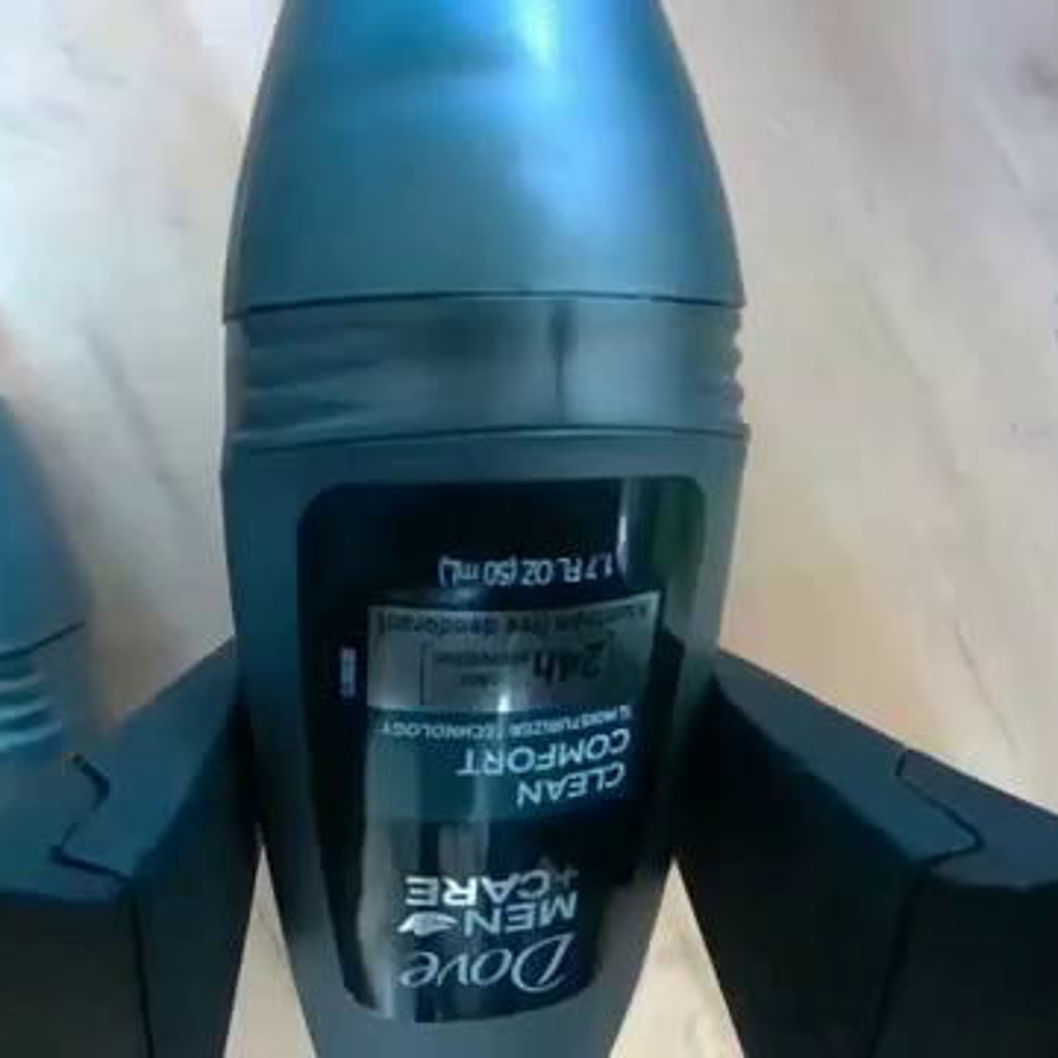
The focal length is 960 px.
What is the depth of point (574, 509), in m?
0.072
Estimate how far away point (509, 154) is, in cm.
7.1
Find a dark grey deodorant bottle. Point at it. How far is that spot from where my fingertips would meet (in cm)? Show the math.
Where the fingertips would meet: at (482, 694), depth ≈ 10.9 cm
Dark grey deodorant bottle: at (477, 442), depth ≈ 7.1 cm
Forward = object depth - fingertip depth = 7.1 - 10.9 = -3.8 cm
Right of the fingertips ≈ -0.4 cm
Down from the fingertips ≈ -2.5 cm
Distance = √(forward² + right² + down²) = √((-3.8)² + (-0.4)² + (-2.5)²) = 4.6 cm
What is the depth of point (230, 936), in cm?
7.3
